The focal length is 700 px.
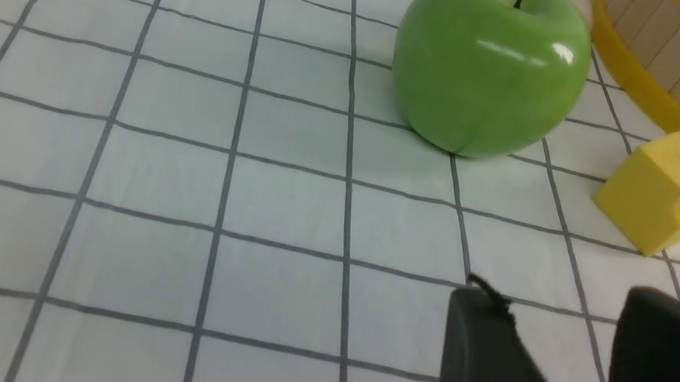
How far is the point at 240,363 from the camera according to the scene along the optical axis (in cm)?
21.8

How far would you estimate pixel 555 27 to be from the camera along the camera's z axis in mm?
277

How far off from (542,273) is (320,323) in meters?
0.10

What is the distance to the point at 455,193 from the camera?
0.30 meters

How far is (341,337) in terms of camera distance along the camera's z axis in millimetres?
236

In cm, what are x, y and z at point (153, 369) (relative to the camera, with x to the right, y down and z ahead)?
(-5.6, 5.3, 20.8)

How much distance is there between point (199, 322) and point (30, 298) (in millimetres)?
52

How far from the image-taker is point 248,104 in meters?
0.29

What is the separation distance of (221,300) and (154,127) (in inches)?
3.13

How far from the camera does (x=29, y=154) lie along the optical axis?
0.24m

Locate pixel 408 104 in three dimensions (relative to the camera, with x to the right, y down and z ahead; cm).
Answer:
(2.9, -3.7, 30.2)

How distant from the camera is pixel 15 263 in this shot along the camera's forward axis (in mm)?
214

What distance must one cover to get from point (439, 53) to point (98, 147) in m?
0.14

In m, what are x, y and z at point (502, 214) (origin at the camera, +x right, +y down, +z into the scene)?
(0.068, 0.010, 0.300)

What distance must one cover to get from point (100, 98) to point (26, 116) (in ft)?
0.10

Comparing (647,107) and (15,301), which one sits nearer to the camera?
(15,301)

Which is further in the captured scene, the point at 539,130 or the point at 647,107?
the point at 647,107

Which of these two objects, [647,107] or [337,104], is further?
[647,107]

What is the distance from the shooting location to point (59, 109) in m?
0.26

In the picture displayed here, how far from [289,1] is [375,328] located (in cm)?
18.6

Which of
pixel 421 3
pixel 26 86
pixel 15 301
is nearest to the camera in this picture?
pixel 15 301

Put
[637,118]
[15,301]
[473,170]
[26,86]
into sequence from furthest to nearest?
[637,118]
[473,170]
[26,86]
[15,301]

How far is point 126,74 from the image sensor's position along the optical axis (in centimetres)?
28.2
